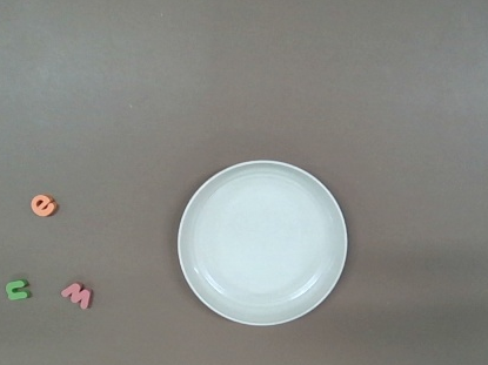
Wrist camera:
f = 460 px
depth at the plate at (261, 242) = 0.555 meters
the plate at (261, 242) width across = 0.198 meters
